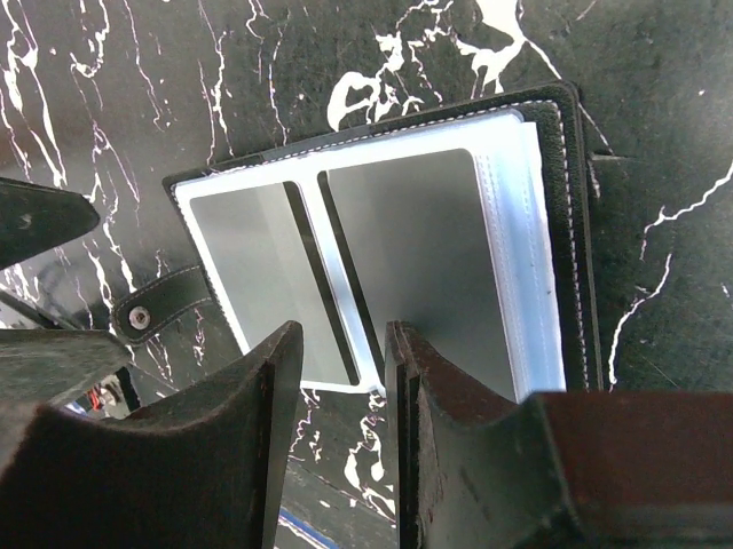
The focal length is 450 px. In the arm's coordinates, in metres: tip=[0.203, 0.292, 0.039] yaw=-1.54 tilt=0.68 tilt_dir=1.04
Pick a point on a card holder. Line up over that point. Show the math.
Card holder: pixel (304, 243)
Going straight down, the gripper lands at: (363, 311)
Error right in the image ≈ -0.023 m
Error up in the image ≈ 0.021 m
Image right, in the arm's axes = (cos(yaw), sin(yaw)) = (cos(-1.54), sin(-1.54)) = (0.031, -1.000)
Image up, in the arm's axes = (-sin(yaw), cos(yaw)) = (1.000, 0.031)
Move = error right × image right + error up × image up = -0.023 × (0.031, -1.000) + 0.021 × (1.000, 0.031) = (0.020, 0.024) m
New position = tip + move = (0.203, 0.292) + (0.020, 0.024) = (0.223, 0.316) m
Length of the move = √(0.020² + 0.024²) = 0.031 m
Lined up to begin with (within 0.02 m)? 0.031 ≥ 0.02, so no
